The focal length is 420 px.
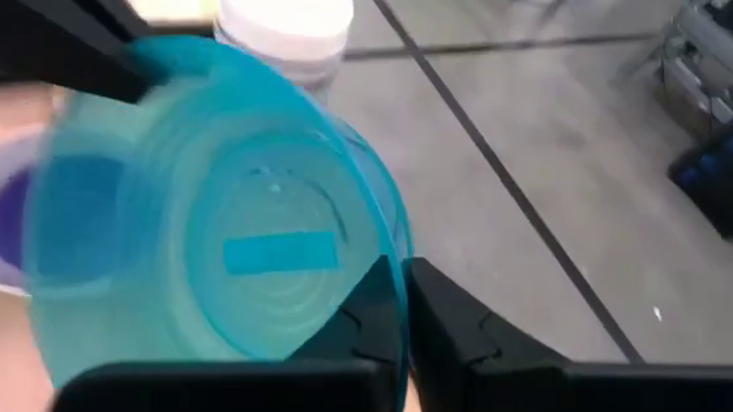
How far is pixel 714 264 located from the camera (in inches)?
78.32

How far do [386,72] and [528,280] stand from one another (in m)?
1.20

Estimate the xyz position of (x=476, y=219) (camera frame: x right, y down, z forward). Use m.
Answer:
(0.451, 0.056, 1.740)

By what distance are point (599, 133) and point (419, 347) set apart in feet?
8.60

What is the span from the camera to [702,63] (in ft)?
9.01

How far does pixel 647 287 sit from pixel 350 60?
1686 millimetres

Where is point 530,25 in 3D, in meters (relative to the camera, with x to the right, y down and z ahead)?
(1.092, -1.205, 2.818)

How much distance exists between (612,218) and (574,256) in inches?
14.67

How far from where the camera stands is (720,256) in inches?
79.97

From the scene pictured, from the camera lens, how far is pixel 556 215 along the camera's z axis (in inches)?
73.95

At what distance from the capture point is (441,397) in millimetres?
73

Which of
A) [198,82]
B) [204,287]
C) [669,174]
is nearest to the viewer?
[198,82]

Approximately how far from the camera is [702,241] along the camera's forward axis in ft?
6.75

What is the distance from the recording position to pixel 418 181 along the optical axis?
1767mm

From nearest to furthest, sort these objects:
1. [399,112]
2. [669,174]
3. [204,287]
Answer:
[204,287] → [399,112] → [669,174]

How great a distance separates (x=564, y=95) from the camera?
96.51 inches

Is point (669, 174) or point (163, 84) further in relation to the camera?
point (669, 174)

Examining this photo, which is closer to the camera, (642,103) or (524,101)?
(524,101)

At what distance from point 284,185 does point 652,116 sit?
3084 mm

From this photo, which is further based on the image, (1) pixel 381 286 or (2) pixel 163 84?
(2) pixel 163 84

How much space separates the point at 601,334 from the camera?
5.212 feet

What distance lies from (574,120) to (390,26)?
3.764 ft

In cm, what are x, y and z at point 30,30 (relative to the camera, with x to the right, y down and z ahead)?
(-7.7, -4.0, 9.6)
